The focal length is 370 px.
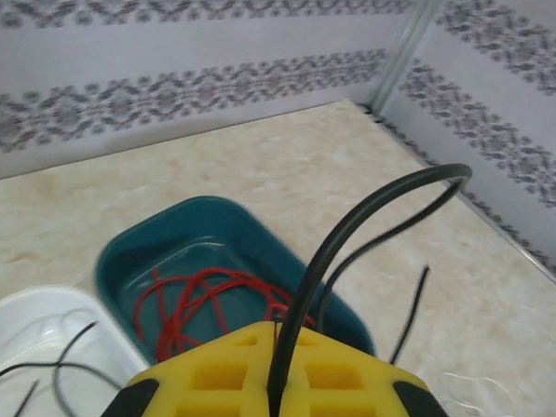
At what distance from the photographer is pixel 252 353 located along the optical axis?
0.244ft

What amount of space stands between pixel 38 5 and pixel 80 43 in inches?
1.87

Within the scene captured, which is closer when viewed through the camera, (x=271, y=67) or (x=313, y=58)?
(x=271, y=67)

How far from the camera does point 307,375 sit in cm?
7.1

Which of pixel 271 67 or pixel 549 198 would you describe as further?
pixel 549 198

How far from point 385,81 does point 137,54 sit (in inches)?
19.72

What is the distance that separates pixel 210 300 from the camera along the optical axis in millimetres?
377

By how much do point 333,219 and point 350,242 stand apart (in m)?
0.041

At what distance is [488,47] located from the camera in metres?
0.587

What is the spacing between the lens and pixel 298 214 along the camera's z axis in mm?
493

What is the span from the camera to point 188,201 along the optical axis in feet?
1.224

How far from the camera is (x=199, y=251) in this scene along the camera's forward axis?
0.411 meters

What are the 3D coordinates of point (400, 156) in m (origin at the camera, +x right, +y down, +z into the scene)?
(0.214, -0.091, 0.645)

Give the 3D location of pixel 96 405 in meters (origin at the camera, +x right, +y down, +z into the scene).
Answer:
(-0.148, 0.161, 0.294)

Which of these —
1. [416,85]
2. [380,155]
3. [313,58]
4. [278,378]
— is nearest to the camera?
[278,378]

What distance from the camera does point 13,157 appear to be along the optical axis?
0.401 meters

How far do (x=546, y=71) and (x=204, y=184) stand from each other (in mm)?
524

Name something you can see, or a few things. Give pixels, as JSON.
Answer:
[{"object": "black cable", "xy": [353, 228]}]
